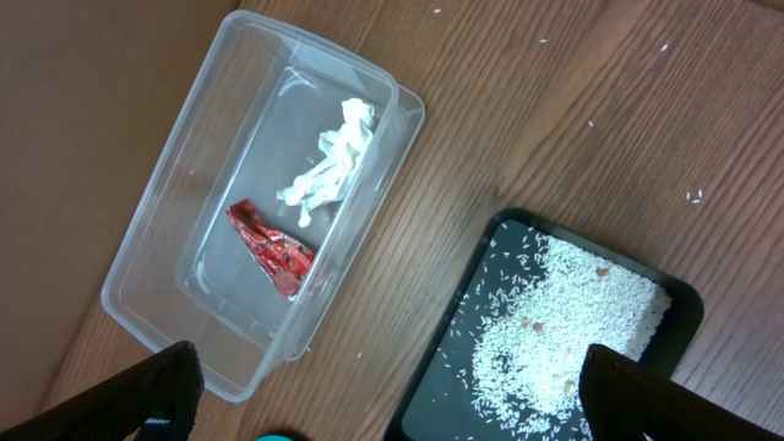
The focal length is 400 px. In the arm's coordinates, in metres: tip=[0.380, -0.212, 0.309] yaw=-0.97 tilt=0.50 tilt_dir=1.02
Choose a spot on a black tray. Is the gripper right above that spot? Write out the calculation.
Black tray: pixel (681, 319)
Spot straight below the gripper: (458, 260)
Error right in the picture ≈ 0.195 m
Error up in the picture ≈ -0.044 m
Picture right, in the arm's axes = (cos(yaw), sin(yaw)) = (cos(-0.97), sin(-0.97)) = (0.565, -0.825)
Picture up, in the arm's axes = (-sin(yaw), cos(yaw)) = (0.825, 0.565)
Move = error right * picture right + error up * picture up = 0.195 * (0.565, -0.825) + (-0.044) * (0.825, 0.565) = (0.074, -0.186) m
Goal = tip + move = (0.380, -0.212) + (0.074, -0.186) = (0.454, -0.398) m
Distance to move = sqrt(0.074^2 + (-0.186)^2) = 0.200 m
Lined up (within 0.02 m)? 0.200 >= 0.02, so no
